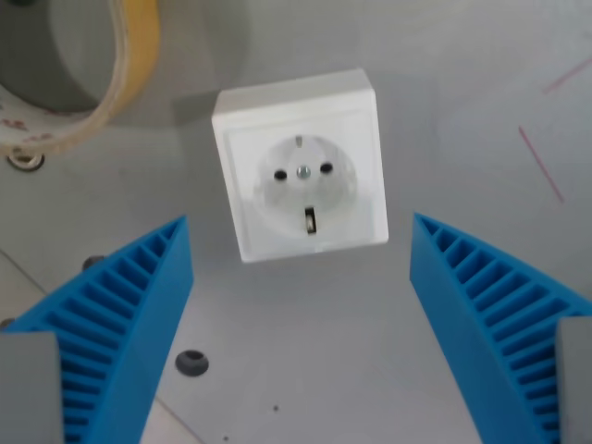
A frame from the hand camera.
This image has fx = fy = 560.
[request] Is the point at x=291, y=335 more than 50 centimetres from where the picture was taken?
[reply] no
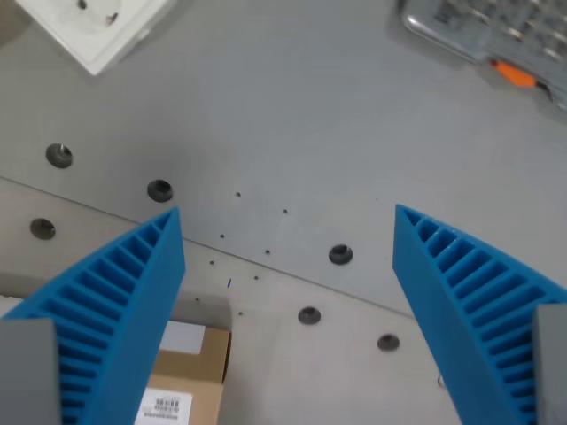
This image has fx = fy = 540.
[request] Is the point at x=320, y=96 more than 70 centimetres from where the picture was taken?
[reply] no
